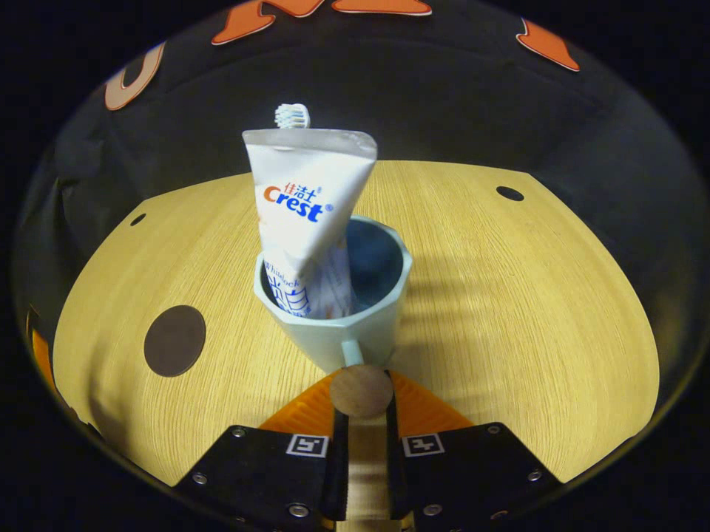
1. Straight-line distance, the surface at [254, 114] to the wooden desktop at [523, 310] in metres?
0.562
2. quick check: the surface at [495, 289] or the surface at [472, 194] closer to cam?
surface at [495, 289]
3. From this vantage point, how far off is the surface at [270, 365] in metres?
0.167
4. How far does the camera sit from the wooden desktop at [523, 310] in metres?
0.183
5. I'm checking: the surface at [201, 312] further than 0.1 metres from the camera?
Yes
